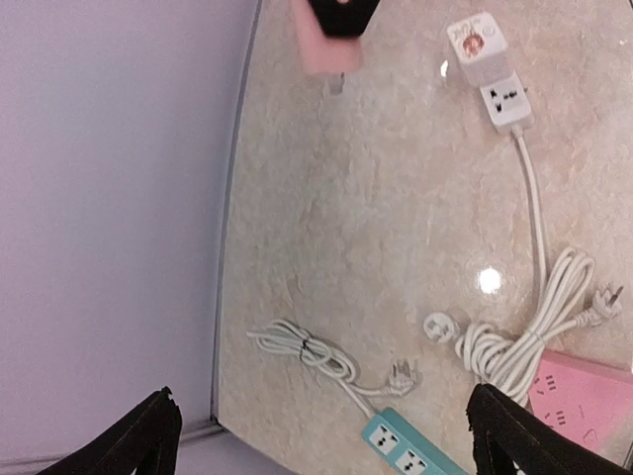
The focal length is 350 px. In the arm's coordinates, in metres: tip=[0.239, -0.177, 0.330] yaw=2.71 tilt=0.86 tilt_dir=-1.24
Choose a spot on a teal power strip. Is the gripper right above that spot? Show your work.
Teal power strip: pixel (394, 439)
Where the gripper would land: (505, 308)
Error right in the image ≈ -0.128 m
Error up in the image ≈ -0.168 m
Image right, in the arm's axes = (cos(yaw), sin(yaw)) = (cos(2.71), sin(2.71)) = (-0.908, 0.418)
Image up, in the arm's axes = (-sin(yaw), cos(yaw)) = (-0.418, -0.908)
Move = error right · image right + error up · image up = -0.128 · (-0.908, 0.418) + (-0.168) · (-0.418, -0.908) = (0.186, 0.099) m
Goal = tip + move = (0.239, -0.177) + (0.186, 0.099) = (0.425, -0.078) m
Distance to move = √(0.186² + 0.099²) = 0.211 m
Lined up (within 0.02 m)? 0.211 ≥ 0.02, so no
